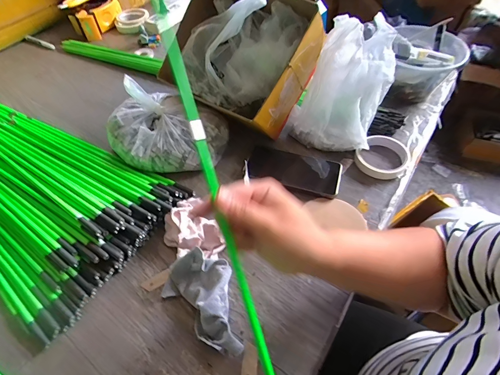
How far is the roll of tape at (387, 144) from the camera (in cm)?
50.2
